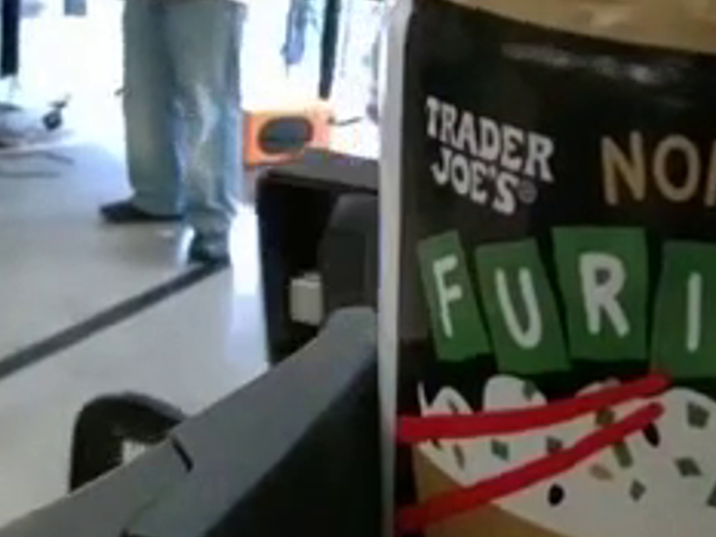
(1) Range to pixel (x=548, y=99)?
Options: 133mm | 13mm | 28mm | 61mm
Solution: 61mm
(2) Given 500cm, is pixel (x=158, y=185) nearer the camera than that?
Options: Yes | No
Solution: Yes
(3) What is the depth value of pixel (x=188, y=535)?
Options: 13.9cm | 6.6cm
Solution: 6.6cm
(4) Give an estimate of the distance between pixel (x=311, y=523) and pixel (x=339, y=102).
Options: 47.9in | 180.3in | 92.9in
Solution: 180.3in
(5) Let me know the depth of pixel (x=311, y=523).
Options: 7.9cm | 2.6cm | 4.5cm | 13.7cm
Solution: 7.9cm
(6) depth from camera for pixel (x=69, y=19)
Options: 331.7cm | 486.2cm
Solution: 486.2cm
